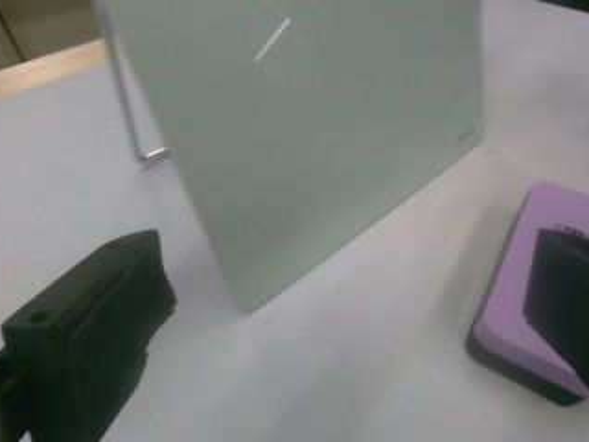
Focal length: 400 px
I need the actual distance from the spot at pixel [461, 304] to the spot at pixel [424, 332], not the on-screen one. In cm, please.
2.6 centimeters
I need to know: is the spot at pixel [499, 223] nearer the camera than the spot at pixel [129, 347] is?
No
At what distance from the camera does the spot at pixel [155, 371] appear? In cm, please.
18.0 centimeters
